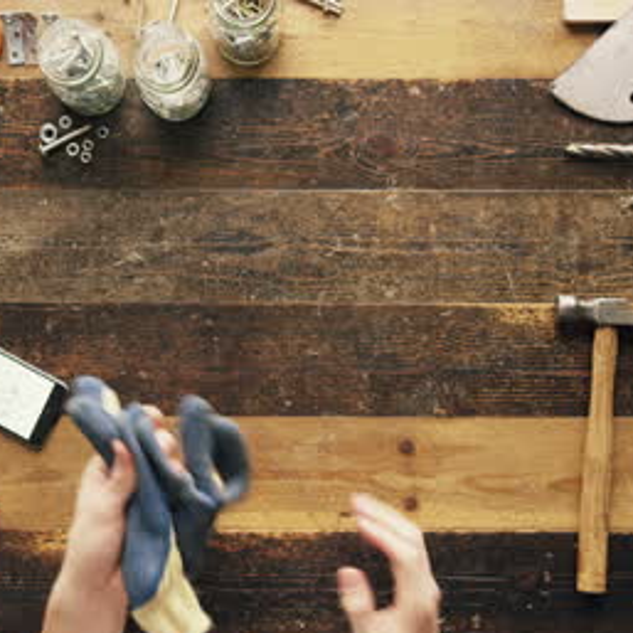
Input: Which is physically bigger? the glass jar with screws at pixel (171, 72) or the hammer at pixel (599, 427)
Answer in a sentence.
Output: my pick is the hammer
Input: What's the glass jar with screws at pixel (171, 72)'s width? Tell me briefly.
Output: 0.2 feet wide.
Input: Tell me the distance from the viewpoint to the drill bit at pixel (624, 151). Tell me briefly.
Output: Looks like 4.2 feet.
Input: Estimate the real-world distance between the glass jar with screws at pixel (171, 72) and the drill bit at pixel (624, 151). Tell me briefly.
Output: 1.5 feet
